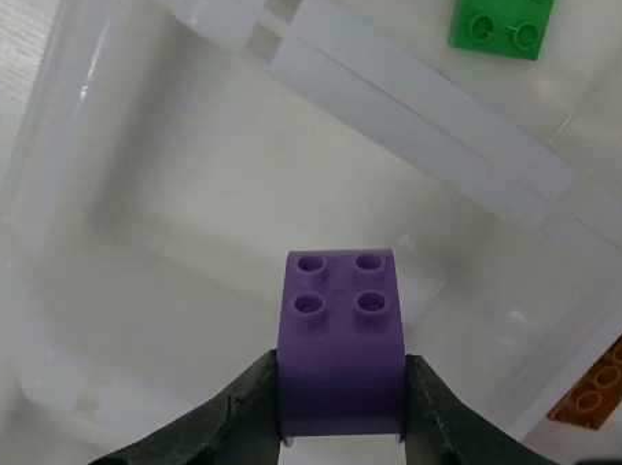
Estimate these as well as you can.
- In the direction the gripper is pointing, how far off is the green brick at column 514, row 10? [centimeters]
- 11.0 centimeters forward.
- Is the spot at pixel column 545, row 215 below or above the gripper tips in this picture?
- In the picture, the spot at pixel column 545, row 215 is above the gripper tips.
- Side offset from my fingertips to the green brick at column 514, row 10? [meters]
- Estimate: 0.056 meters to the right.
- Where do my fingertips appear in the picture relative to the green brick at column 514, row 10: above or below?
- In the picture, the fingertips are below the green brick at column 514, row 10.
